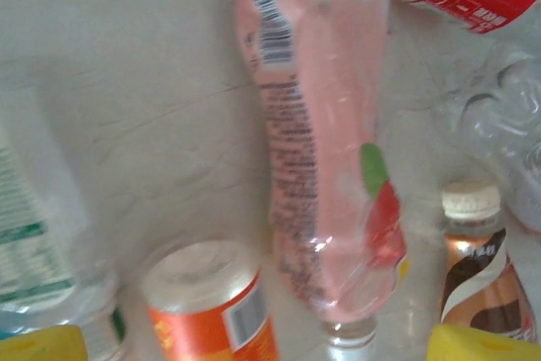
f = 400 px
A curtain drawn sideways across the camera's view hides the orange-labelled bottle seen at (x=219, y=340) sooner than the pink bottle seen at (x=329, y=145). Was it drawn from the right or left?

left

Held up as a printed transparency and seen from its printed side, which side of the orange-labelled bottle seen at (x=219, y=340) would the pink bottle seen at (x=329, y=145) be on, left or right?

right

